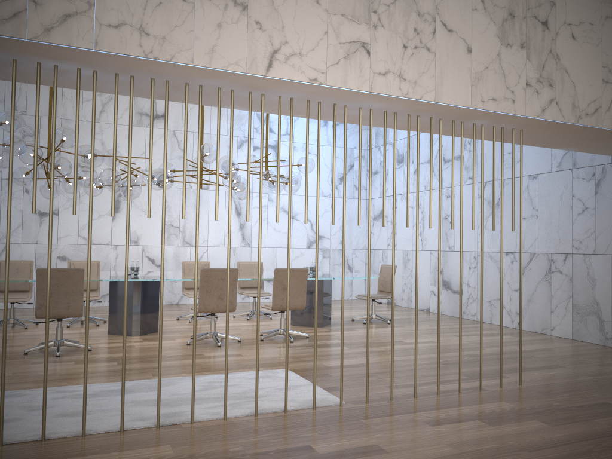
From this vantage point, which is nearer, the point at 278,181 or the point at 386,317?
the point at 278,181

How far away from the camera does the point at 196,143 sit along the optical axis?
458 inches

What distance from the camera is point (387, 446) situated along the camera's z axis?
135 inches

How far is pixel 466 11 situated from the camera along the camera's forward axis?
454cm

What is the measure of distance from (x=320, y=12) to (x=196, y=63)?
3.46ft

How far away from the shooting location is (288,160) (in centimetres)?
1249

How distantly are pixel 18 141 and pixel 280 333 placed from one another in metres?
4.41

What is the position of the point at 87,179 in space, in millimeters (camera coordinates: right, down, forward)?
(-2868, -655, 6959)

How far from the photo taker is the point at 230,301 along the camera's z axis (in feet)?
22.6

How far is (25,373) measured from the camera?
5.16m

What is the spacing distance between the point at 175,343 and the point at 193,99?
360cm

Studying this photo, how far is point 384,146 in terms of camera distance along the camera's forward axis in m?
4.49

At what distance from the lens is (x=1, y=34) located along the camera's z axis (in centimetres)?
313

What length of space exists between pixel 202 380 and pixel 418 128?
3.01m

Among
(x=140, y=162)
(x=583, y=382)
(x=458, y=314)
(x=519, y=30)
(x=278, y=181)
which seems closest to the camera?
(x=278, y=181)

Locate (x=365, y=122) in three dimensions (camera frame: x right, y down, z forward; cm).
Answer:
(58, -104, 516)

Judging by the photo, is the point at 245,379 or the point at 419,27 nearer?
the point at 419,27

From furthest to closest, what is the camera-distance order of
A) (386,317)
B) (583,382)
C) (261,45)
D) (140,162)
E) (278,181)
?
(140,162) → (386,317) → (583,382) → (278,181) → (261,45)

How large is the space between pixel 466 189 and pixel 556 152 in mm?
2053

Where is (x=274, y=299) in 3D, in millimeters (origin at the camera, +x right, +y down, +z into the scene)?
(-422, 944, 7128)

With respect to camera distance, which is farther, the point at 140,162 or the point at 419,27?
the point at 140,162

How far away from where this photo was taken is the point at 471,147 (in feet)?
32.3

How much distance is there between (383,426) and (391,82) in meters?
2.62
